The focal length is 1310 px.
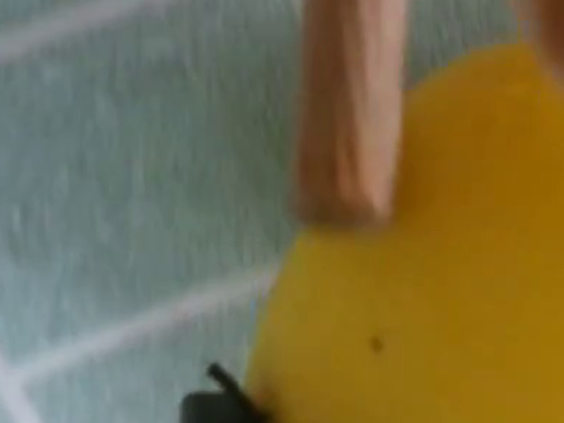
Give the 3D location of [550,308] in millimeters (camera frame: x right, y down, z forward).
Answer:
(19, 7, 100)

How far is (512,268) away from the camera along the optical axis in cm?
10.1

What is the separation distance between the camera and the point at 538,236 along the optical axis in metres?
0.10

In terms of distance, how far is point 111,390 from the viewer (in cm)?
15.5

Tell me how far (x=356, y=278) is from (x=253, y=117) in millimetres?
41

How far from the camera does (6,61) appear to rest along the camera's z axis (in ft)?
0.45

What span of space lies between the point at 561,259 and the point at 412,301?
0.01 m

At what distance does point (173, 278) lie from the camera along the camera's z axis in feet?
0.49

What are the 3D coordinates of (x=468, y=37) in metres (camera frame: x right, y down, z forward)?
(0.020, -0.019, 0.144)

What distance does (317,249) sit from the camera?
0.11 metres

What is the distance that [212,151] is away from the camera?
0.476 feet

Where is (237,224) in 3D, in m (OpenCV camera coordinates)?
(-0.005, 0.001, 0.149)

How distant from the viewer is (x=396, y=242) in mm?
106

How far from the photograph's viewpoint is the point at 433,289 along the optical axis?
0.10 meters

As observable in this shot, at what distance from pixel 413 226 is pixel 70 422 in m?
0.07
